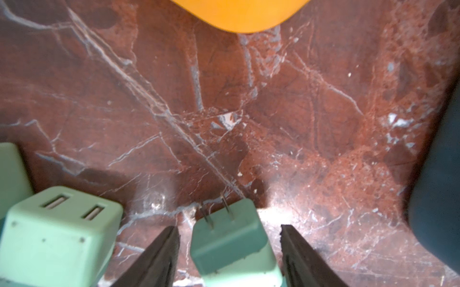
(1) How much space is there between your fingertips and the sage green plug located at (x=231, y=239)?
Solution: 0.014 metres.
